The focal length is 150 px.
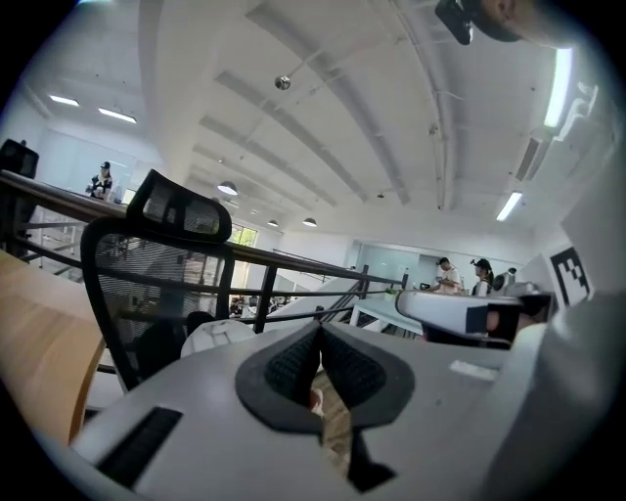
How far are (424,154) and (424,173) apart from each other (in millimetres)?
697

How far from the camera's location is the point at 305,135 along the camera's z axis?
309.7 centimetres

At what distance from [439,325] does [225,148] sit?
548.8 centimetres

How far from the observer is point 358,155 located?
131.23 inches

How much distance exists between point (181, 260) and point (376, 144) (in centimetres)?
360.3

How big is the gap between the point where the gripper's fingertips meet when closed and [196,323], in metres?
0.528

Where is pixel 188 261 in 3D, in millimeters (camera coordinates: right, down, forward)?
(-413, 41, 392)

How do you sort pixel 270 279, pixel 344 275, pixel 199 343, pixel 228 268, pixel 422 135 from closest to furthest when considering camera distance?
pixel 199 343 < pixel 228 268 < pixel 270 279 < pixel 344 275 < pixel 422 135

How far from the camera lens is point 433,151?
2.024m

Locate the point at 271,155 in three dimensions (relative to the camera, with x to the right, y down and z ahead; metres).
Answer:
(-1.368, -2.911, 4.020)

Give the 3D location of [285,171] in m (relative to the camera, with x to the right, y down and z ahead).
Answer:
(-1.008, -2.557, 4.497)

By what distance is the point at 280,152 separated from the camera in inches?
150.88

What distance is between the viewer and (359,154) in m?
3.276

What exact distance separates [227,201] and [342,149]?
204.88 inches

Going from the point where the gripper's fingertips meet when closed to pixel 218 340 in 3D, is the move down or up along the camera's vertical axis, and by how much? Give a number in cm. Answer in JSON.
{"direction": "down", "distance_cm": 22.1}

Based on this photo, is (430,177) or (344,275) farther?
(430,177)

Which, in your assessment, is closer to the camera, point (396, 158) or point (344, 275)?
point (344, 275)

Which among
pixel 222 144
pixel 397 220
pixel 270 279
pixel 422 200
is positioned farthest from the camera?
pixel 397 220

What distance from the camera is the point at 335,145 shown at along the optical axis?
323.5cm

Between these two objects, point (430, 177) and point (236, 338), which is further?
point (430, 177)

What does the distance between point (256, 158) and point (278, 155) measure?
692 mm

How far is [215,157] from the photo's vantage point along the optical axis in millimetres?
3822

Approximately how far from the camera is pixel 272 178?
16.760 feet

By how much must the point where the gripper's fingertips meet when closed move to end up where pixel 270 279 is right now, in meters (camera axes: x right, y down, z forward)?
(-0.270, 0.122, 0.717)

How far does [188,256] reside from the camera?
39.0cm

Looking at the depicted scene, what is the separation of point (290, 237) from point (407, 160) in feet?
19.144

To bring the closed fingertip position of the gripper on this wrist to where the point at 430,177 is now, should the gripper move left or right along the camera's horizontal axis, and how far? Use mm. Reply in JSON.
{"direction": "right", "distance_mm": 2926}
